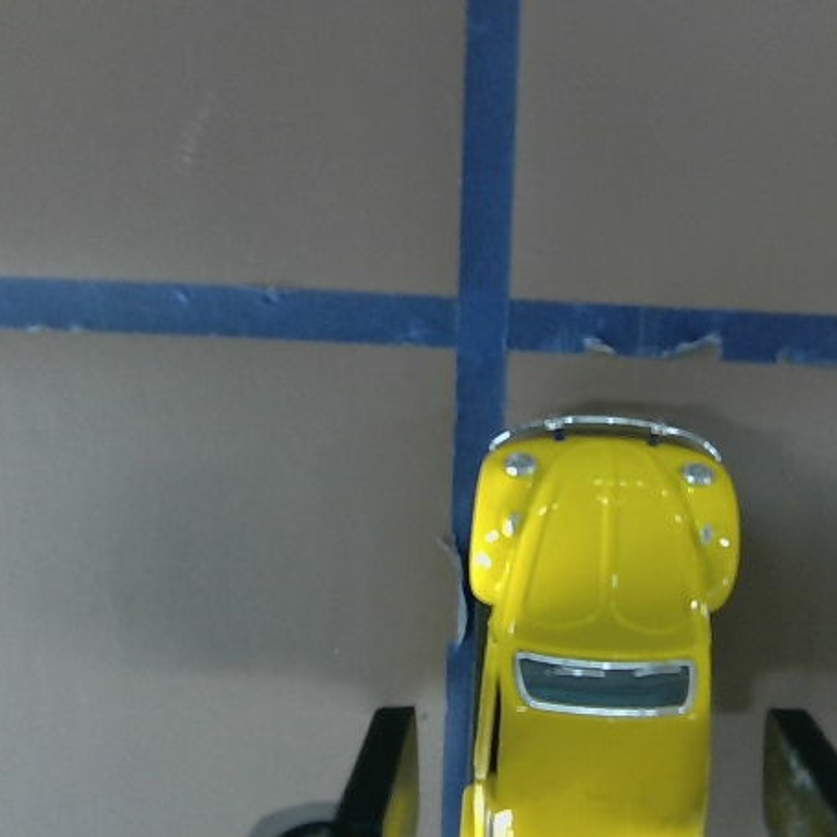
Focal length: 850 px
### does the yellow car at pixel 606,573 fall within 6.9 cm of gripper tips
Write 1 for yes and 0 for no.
1

